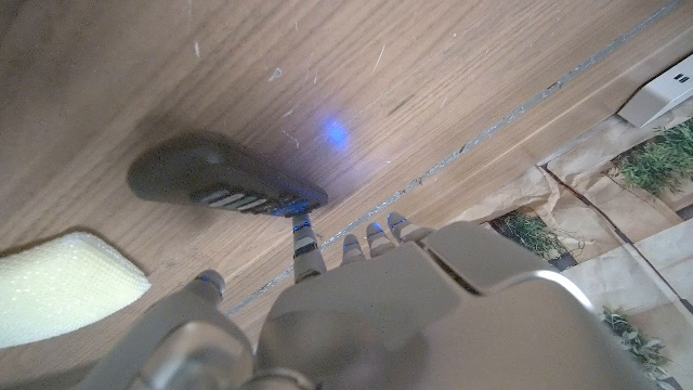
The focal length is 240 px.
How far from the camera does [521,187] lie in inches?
19.18

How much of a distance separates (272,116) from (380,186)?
15.2 centimetres

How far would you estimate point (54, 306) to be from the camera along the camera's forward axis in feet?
0.473

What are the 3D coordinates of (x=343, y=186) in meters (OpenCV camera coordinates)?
(0.003, -0.012, 0.231)

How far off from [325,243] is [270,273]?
0.077 meters

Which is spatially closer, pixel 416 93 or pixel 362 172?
pixel 416 93

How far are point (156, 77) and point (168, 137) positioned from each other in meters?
0.029

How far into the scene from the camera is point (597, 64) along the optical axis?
278mm

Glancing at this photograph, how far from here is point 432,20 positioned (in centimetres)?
14.2

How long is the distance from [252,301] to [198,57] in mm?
318

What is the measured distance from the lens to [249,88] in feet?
0.404

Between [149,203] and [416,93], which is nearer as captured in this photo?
[149,203]

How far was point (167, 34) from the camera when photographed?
0.094m

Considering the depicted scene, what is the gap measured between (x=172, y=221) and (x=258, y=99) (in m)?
0.103

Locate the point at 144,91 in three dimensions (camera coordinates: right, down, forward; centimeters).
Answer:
(-8.5, -4.3, 10.4)

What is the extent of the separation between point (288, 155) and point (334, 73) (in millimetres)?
59

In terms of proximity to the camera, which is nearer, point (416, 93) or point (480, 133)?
point (416, 93)

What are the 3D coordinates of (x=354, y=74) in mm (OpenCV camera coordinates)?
(8, -69, 145)

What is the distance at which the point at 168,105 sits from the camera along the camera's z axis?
0.113 meters

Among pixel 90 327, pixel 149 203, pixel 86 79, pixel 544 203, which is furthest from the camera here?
pixel 544 203

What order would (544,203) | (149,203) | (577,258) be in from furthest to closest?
1. (544,203)
2. (577,258)
3. (149,203)

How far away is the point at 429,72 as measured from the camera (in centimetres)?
17.1

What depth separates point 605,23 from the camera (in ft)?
0.737
